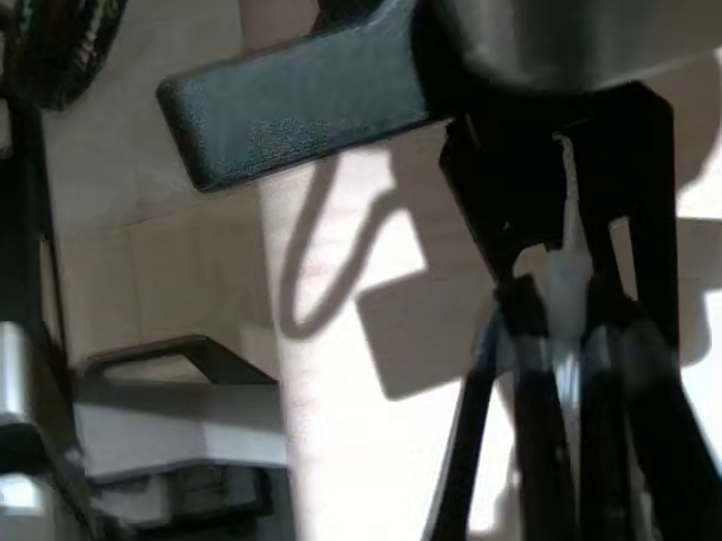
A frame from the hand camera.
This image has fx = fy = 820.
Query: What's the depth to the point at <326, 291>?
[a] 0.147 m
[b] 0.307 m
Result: [b] 0.307 m
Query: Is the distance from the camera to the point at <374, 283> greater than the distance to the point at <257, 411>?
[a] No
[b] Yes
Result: [a] No
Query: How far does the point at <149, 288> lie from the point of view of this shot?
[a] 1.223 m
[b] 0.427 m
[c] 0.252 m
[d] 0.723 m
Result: [a] 1.223 m
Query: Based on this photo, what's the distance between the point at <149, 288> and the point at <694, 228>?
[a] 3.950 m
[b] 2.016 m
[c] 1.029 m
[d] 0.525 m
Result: [c] 1.029 m
